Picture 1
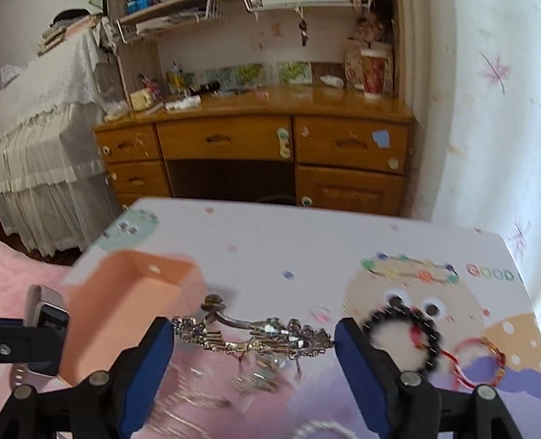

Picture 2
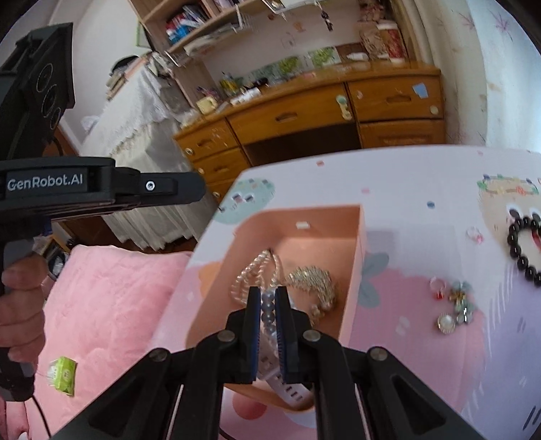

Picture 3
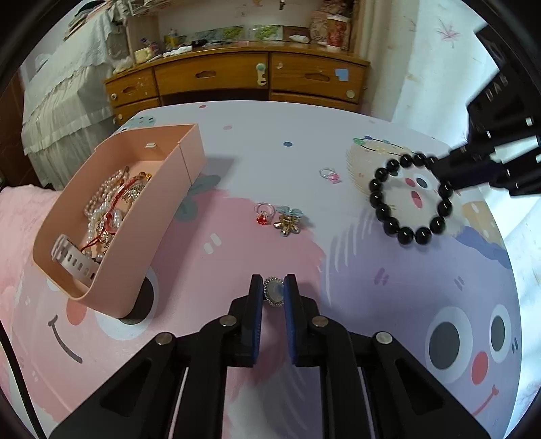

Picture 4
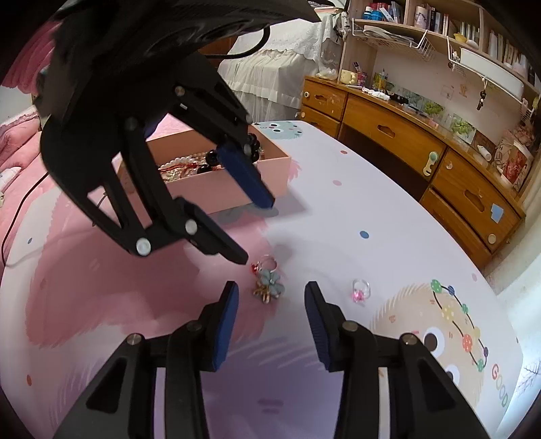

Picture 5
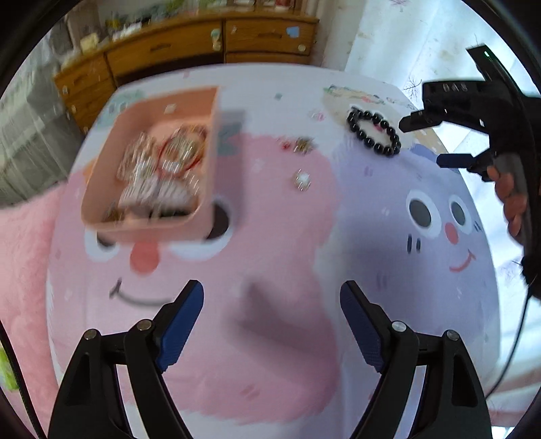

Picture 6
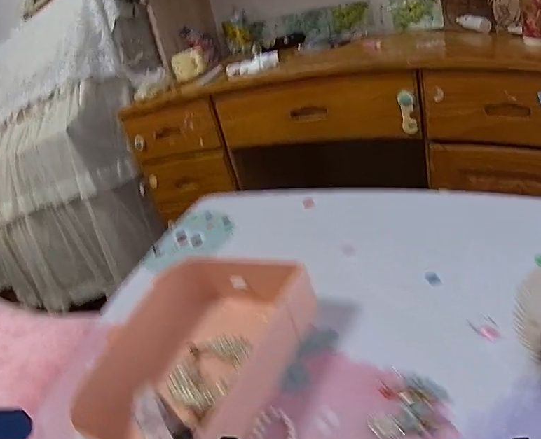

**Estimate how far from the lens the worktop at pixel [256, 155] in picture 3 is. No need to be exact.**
Roughly 21 centimetres

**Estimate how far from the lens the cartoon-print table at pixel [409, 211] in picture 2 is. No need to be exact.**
Roughly 22 centimetres

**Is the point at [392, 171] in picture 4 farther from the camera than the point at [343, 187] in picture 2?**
Yep

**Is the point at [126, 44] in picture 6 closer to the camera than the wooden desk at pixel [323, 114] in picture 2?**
Nope

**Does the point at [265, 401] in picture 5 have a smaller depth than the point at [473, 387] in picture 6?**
Yep

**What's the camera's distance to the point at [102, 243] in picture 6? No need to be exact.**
Roughly 133 centimetres

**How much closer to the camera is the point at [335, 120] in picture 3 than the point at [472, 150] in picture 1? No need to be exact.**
9 centimetres

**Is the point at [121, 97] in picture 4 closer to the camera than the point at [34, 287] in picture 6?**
Yep

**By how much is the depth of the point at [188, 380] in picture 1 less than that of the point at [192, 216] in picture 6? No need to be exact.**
33 centimetres

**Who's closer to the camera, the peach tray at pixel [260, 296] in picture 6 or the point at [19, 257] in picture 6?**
The peach tray at pixel [260, 296] in picture 6

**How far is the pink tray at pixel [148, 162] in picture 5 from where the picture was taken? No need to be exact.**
Roughly 19 centimetres

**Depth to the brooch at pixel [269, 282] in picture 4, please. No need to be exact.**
Roughly 15 centimetres

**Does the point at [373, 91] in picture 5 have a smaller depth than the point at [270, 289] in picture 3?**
Nope

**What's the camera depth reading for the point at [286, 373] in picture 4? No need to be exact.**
Roughly 11 centimetres

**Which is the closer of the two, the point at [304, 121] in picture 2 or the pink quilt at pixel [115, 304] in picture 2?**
The pink quilt at pixel [115, 304] in picture 2

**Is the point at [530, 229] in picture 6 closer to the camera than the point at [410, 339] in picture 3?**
Nope

